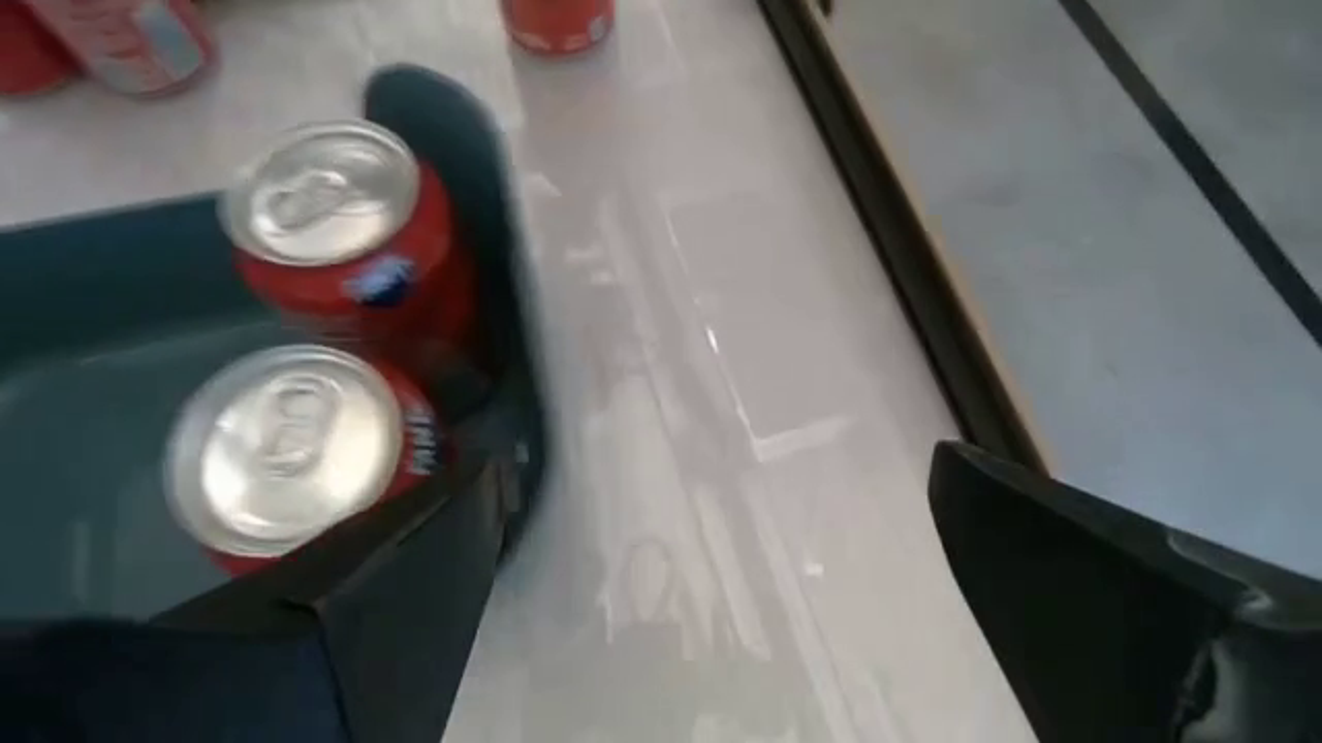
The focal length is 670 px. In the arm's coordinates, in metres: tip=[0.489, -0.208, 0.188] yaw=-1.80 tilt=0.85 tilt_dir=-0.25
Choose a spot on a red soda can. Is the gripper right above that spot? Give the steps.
Red soda can: at (304, 440)
Spot straight below the gripper: (676, 632)
Error right in the image ≈ -0.099 m
Error up in the image ≈ 0.029 m
Image right, in the arm's axes = (cos(yaw), sin(yaw)) = (cos(-1.80), sin(-1.80)) = (-0.227, -0.974)
Image up, in the arm's axes = (-sin(yaw), cos(yaw)) = (0.974, -0.227)
Move = error right · image right + error up · image up = -0.099 · (-0.227, -0.974) + 0.029 · (0.974, -0.227) = (0.051, 0.090) m
Goal = tip + move = (0.489, -0.208) + (0.051, 0.090) = (0.540, -0.118) m
Distance to move = √(0.051² + 0.090²) = 0.103 m
Lined up (within 0.02 m)? 0.103 ≥ 0.02, so no
